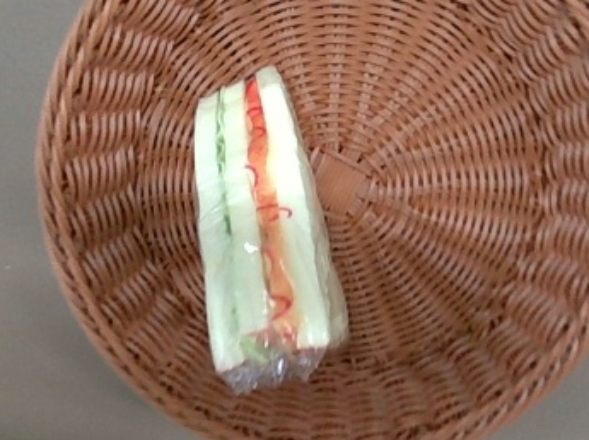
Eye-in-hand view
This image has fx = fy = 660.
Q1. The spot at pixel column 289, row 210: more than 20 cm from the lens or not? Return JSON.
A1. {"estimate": true}

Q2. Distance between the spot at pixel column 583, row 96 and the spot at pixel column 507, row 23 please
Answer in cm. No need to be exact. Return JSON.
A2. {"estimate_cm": 5}

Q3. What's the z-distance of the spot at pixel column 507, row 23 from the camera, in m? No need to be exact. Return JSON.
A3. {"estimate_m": 0.33}

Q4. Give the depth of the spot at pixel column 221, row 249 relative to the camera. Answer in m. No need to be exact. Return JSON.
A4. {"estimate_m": 0.28}

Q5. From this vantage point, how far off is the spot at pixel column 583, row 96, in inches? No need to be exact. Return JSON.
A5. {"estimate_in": 12}

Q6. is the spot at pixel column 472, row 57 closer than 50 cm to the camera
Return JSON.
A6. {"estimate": true}

